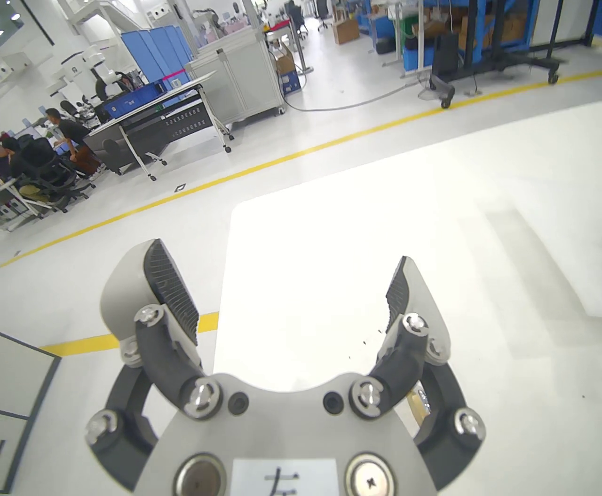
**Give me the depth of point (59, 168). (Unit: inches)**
134.1 in.

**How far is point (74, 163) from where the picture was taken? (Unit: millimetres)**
3791 mm.

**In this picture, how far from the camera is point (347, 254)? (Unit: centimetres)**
35.1 cm.

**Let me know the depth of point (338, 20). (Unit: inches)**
201.5 in.

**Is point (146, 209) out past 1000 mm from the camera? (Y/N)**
Y.

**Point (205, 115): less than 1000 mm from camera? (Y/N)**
N.

